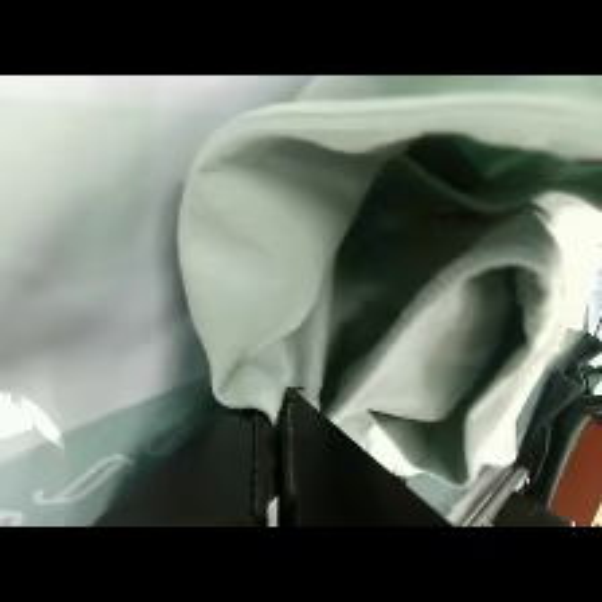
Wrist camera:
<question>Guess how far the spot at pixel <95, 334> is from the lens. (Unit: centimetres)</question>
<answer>16.3 cm</answer>
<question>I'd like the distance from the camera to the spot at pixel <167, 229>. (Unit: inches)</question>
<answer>6.7 in</answer>
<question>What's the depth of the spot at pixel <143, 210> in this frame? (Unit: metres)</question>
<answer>0.160 m</answer>
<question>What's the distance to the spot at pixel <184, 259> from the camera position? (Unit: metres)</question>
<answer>0.167 m</answer>
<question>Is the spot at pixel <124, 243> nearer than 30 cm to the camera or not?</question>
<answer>yep</answer>
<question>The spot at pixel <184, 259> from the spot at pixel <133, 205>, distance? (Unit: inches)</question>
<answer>0.8 in</answer>
